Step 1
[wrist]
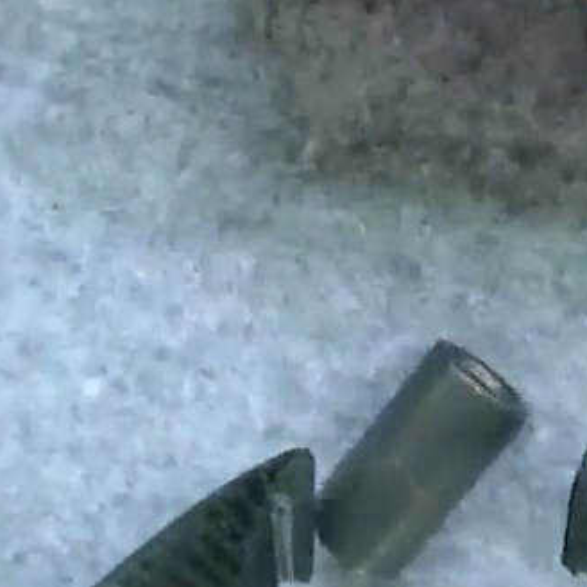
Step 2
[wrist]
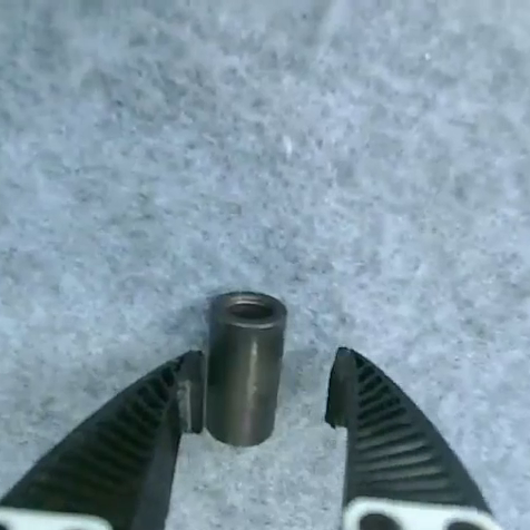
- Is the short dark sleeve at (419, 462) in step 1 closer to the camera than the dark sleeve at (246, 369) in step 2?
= No.
